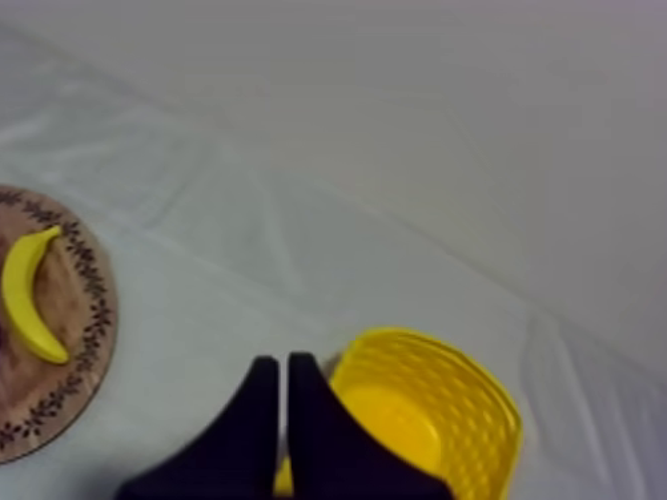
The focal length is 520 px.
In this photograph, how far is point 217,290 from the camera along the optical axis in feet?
1.663

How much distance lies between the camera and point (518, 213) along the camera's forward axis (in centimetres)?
57.1

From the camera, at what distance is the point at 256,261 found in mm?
538

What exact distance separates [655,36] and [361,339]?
1.304ft

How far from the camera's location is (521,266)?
61.3cm

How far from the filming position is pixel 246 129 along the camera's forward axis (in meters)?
0.621

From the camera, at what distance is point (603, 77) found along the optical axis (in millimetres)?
440

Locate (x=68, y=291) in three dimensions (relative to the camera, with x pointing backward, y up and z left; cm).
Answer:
(-44.7, -4.0, 25.2)

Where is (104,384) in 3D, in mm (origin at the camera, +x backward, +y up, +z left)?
(-420, -121, 204)

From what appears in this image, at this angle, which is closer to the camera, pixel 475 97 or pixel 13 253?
pixel 13 253

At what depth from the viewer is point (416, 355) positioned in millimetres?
452

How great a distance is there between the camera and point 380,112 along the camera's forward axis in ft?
1.812

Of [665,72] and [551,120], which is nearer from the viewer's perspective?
[665,72]

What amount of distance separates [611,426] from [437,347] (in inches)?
13.05

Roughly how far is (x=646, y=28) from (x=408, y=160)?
303mm

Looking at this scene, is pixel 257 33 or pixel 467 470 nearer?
pixel 467 470

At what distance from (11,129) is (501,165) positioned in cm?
57.4
